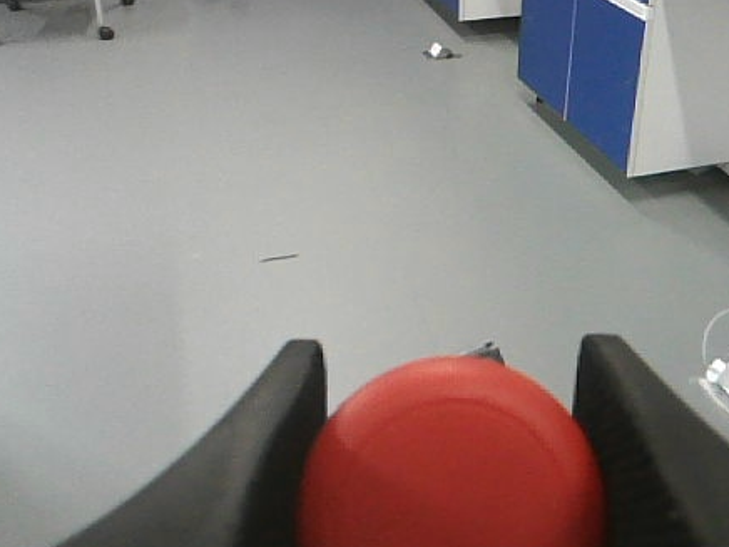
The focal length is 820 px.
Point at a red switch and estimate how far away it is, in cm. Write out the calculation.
Pixel: (448, 494)
Edges: (303, 490), (602, 490)
Span in pixels = 602 - 303 = 299 px
Physical span ≈ 3.7 cm
Depth = focal length · physical span / span in pixels = 820 · 3.7 / 299 = 10.1 cm
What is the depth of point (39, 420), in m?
1.51
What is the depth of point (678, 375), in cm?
163.1
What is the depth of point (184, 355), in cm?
166.7
